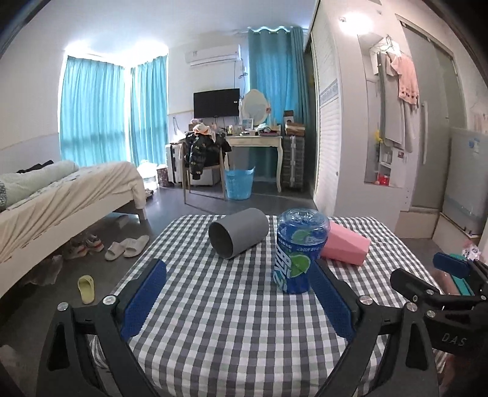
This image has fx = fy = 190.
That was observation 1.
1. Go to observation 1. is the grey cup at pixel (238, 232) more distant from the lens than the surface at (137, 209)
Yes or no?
No.
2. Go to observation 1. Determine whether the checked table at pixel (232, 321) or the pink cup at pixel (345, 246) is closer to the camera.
The checked table.
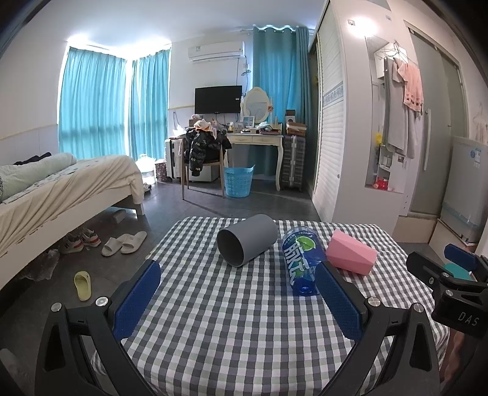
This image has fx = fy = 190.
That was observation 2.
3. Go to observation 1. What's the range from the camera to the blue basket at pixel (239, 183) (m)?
2.07 m.
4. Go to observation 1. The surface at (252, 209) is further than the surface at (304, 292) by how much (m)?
0.12 m.
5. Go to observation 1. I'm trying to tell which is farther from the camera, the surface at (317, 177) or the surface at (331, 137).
The surface at (317, 177).
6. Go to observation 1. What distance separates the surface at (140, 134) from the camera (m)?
3.11 m.
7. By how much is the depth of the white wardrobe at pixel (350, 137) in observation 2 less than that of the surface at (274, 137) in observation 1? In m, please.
1.17 m.
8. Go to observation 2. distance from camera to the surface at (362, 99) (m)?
0.86 m.
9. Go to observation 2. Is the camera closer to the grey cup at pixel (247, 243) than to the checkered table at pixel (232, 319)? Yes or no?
No.
